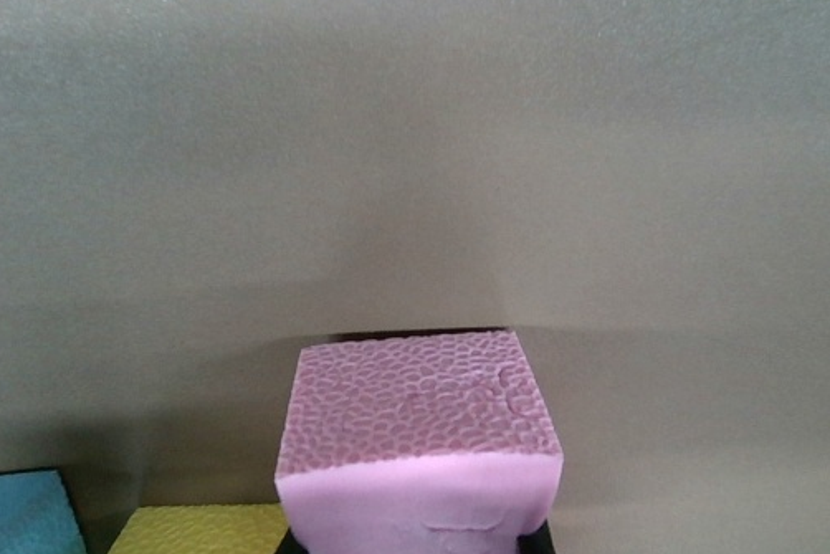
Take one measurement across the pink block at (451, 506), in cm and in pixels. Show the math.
True span ≈ 5.3 cm
Edges: (290, 521), (553, 497)
Span in pixels = √((553 − 290)² + (521 − 497)²) = 264 px
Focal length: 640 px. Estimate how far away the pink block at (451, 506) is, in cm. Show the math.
Depth = focal length × true span ÷ span in pixels = 640 × 5.3 ÷ 264 = 12.8 cm
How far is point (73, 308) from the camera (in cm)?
18.3
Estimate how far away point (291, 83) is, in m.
0.159
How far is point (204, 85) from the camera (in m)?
0.159
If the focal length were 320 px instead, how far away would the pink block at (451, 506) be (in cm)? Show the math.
Depth = focal length × true span ÷ span in pixels = 320 × 5.3 ÷ 264 = 6.4 cm
